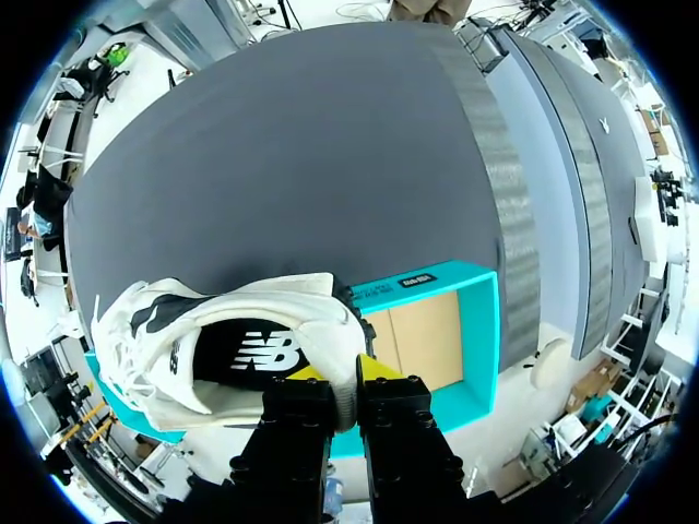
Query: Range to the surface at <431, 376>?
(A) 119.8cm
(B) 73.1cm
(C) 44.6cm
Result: (C) 44.6cm
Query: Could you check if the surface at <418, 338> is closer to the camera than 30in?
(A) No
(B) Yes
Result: (B) Yes
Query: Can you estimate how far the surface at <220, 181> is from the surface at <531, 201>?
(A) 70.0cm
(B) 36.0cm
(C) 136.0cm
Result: (A) 70.0cm
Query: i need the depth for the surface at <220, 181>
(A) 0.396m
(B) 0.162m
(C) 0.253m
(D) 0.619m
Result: (A) 0.396m
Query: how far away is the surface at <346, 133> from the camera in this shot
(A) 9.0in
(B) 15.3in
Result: (B) 15.3in
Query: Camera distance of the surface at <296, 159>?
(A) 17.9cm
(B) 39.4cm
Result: (B) 39.4cm
